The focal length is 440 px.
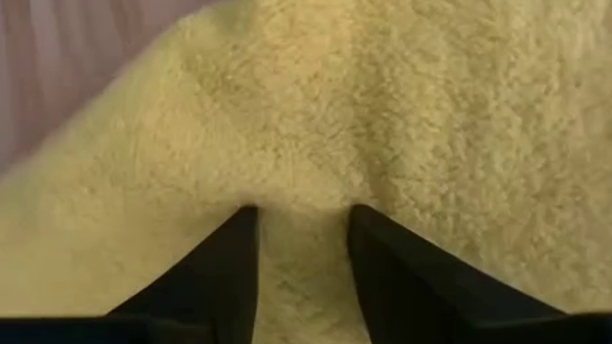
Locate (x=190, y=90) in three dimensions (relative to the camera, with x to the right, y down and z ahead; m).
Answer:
(-0.030, -0.021, 0.112)

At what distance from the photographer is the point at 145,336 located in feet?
0.114

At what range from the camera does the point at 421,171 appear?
11.0 cm

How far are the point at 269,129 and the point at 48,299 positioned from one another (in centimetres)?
7.0

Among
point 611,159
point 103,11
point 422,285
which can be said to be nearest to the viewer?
point 422,285

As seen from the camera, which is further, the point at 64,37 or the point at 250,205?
the point at 64,37

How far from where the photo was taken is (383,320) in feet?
0.283

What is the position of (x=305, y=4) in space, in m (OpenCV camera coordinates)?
(0.000, -0.043, 0.112)

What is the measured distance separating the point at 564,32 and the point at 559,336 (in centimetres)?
8.7

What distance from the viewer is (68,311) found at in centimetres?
10.6

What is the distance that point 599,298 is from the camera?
103mm

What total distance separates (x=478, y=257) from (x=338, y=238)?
3.3 cm

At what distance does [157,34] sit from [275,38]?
3.8cm

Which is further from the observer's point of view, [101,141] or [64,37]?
[64,37]

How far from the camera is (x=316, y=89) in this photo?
4.41 inches

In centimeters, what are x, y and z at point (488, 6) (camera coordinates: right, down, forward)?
(4.4, -4.1, 11.1)

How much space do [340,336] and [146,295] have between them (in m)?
0.060

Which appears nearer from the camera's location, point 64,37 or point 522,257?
point 522,257

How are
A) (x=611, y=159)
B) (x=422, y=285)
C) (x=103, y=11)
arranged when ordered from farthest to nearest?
(x=103, y=11) > (x=611, y=159) > (x=422, y=285)

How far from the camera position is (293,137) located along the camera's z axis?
11.2cm

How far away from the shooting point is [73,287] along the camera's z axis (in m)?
0.107

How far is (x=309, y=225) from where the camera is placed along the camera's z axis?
0.368ft

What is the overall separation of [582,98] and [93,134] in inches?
4.62
